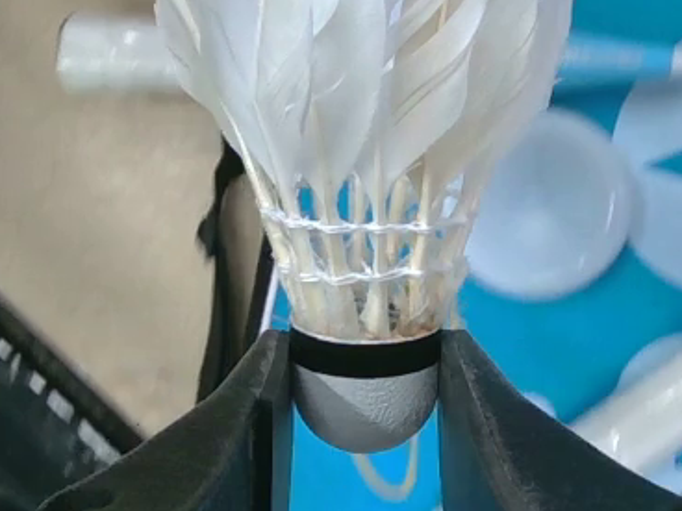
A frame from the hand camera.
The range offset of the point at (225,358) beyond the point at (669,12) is 2.4 inches.
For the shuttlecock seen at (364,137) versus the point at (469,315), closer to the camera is the shuttlecock seen at (364,137).
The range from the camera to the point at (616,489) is 2.9 inches.
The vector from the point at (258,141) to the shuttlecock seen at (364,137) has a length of 0.6 inches.
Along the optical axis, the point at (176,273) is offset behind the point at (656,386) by 2.9 inches.
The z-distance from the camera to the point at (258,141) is 4.4 inches.
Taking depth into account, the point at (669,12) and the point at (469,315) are 4.8 inches apart.
